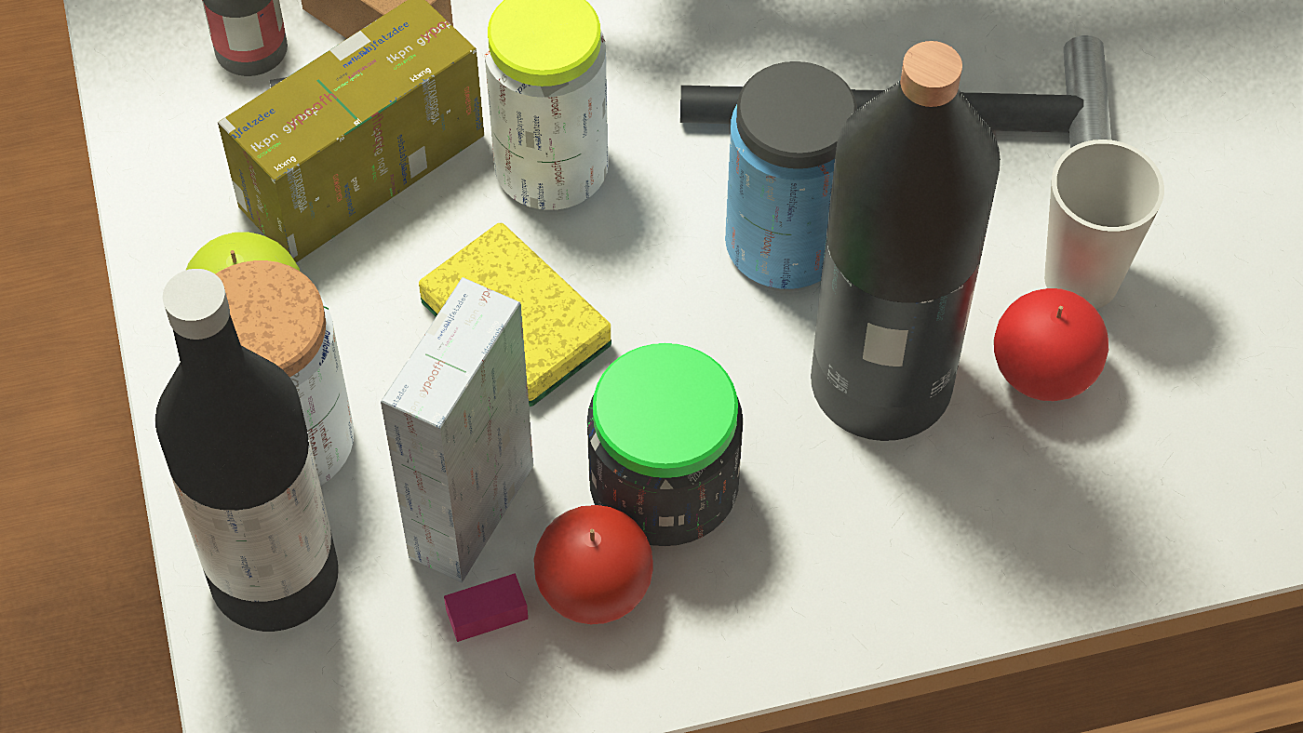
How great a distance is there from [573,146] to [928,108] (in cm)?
32.6

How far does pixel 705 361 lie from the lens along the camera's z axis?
140.9 cm

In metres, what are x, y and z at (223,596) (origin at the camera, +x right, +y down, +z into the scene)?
(-0.244, 0.131, 1.402)

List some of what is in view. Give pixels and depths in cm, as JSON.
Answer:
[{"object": "bottle", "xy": [903, 250], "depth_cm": 131.8}]

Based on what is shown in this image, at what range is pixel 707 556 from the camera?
1.45m

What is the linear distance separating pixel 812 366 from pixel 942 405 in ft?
0.27

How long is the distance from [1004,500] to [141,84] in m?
0.63

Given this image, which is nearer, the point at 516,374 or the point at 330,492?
the point at 516,374

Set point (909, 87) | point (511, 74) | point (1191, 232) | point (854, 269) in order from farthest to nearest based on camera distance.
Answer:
1. point (1191, 232)
2. point (511, 74)
3. point (854, 269)
4. point (909, 87)

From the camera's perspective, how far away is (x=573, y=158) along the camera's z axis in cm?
153.3

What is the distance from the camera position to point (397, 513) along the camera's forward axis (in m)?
1.47

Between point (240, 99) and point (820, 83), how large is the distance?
16.12 inches

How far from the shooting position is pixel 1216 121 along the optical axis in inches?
63.76

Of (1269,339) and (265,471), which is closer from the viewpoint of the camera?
(265,471)

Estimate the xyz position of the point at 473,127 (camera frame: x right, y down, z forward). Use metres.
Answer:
(-0.116, -0.155, 1.595)

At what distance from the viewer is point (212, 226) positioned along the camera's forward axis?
5.163 feet

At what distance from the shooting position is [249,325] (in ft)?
4.49

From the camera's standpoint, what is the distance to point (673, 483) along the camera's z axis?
4.554 feet
